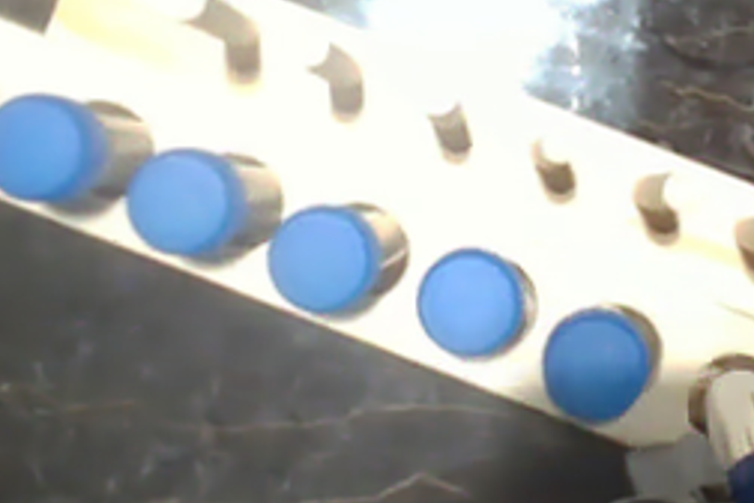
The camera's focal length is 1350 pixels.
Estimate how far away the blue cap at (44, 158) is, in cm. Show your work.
Actual size: about 2.0 cm
Edge pixels: (44, 97), (44, 202)
Apparent size = 202 - 97 = 105 px
Distance = focal length * actual size / apparent size = 1350 * 2.0 / 105 = 25.7 cm
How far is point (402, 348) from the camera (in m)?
0.29
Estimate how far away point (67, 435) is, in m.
0.36
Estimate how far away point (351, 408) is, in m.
0.37
